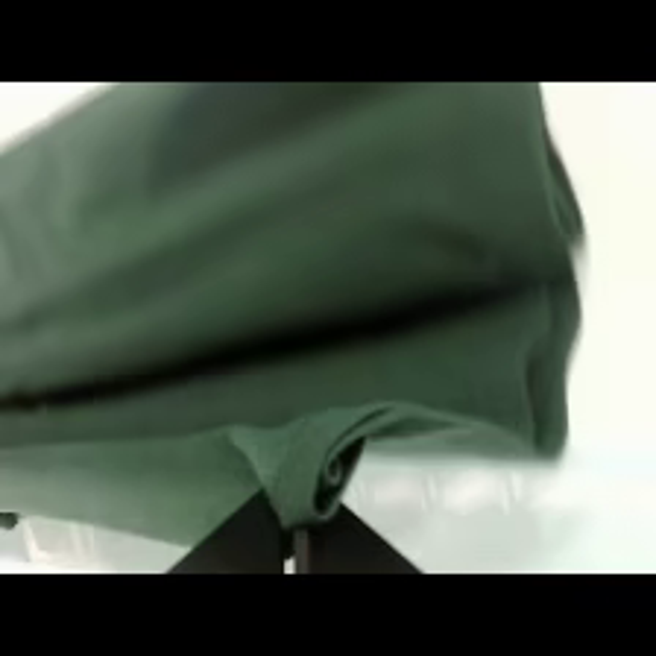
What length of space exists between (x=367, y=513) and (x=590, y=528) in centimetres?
9.3

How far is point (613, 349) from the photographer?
0.213 m

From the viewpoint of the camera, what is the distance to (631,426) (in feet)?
0.699

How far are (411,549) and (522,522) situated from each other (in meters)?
0.052

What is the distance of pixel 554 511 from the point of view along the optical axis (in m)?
0.235

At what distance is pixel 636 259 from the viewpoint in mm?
205

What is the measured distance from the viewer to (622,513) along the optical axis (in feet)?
0.720

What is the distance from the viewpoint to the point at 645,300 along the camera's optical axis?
0.672 feet

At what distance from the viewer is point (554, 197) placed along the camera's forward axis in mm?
218

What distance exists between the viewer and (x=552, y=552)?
239 mm

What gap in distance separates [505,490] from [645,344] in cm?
7.2

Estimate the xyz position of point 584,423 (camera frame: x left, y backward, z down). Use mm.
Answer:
(-99, -223, 19)

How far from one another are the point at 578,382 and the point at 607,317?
23 millimetres

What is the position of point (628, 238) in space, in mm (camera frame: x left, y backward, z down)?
(-104, -205, -39)

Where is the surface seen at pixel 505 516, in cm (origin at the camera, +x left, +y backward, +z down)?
(-8.1, -24.8, 5.6)

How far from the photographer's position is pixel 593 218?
0.211m
